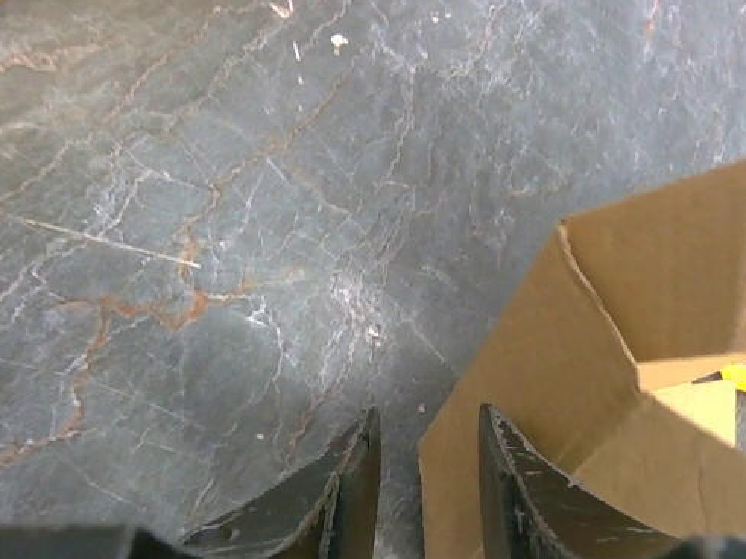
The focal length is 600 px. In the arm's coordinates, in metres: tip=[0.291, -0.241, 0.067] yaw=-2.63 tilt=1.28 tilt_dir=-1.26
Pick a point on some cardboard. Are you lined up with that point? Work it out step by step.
Cardboard: pixel (644, 290)
Spot straight below the gripper: (328, 458)
Offset right in the image ≈ 0.022 m
Offset up in the image ≈ 0.021 m
Image right, in the arm's axes = (cos(yaw), sin(yaw)) = (cos(-2.63), sin(-2.63)) = (-0.872, -0.490)
Image up, in the arm's axes = (-sin(yaw), cos(yaw)) = (0.490, -0.872)
Move = offset right · image right + offset up · image up = 0.022 · (-0.872, -0.490) + 0.021 · (0.490, -0.872) = (-0.009, -0.029) m
Target = tip + move = (0.291, -0.241) + (-0.009, -0.029) = (0.282, -0.270) m
Distance to move = √((-0.009)² + (-0.029)²) = 0.030 m
Lined up (within 0.02 m)? 0.030 ≥ 0.02, so no
